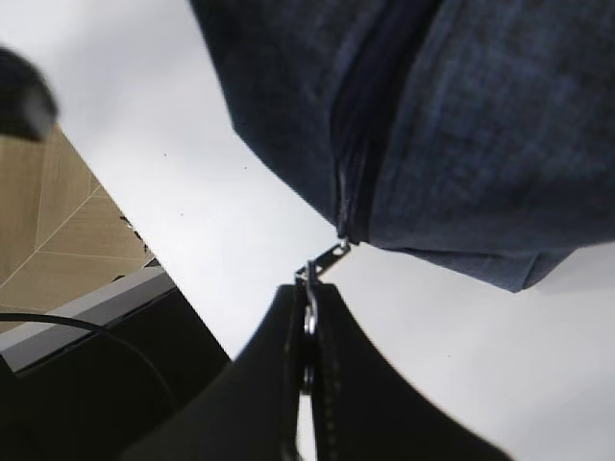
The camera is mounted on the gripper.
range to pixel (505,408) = 0.227 m
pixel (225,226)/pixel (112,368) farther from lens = pixel (112,368)
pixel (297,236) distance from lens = 0.259 m
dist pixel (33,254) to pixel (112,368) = 0.702 m
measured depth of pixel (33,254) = 1.101 m
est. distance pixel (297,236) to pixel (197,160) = 0.074 m
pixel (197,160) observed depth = 0.274 m
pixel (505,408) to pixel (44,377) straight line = 0.468 m
